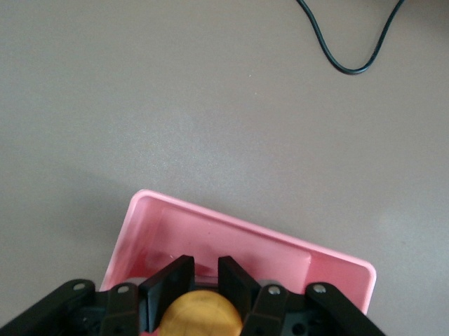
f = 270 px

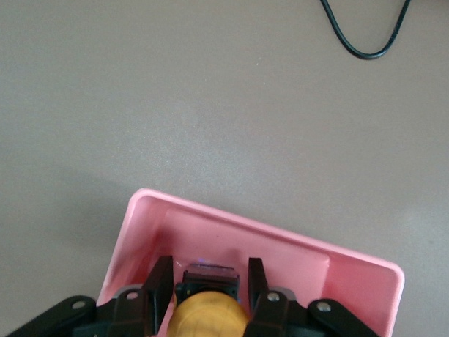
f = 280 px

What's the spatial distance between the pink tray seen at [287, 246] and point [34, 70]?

232 mm

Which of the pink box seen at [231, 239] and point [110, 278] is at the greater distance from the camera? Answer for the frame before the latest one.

the pink box seen at [231, 239]

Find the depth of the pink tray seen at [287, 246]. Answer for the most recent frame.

208 mm

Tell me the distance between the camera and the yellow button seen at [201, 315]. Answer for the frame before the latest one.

117 mm

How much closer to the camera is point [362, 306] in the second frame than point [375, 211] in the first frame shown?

68 mm

